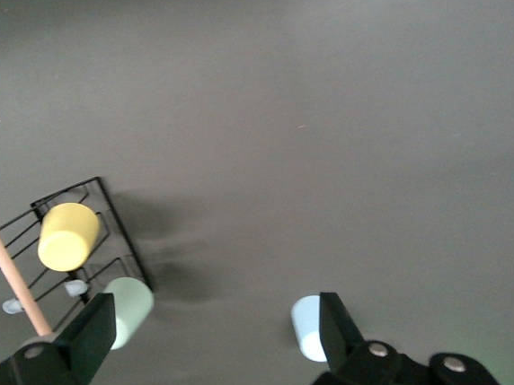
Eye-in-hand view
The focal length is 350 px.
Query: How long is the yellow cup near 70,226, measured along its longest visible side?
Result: It measures roughly 3.9 in.
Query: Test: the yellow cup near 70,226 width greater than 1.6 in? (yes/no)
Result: yes
